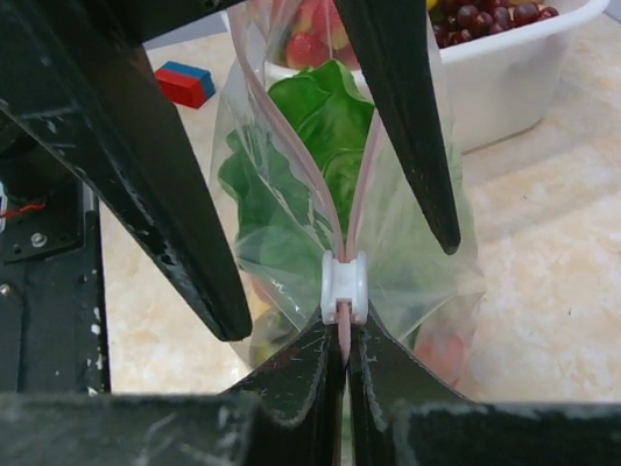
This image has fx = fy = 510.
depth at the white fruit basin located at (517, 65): 43 cm.
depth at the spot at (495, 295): 41 cm.
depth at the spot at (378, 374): 9 cm.
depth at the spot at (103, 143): 8 cm.
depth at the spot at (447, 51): 38 cm.
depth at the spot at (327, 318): 12 cm.
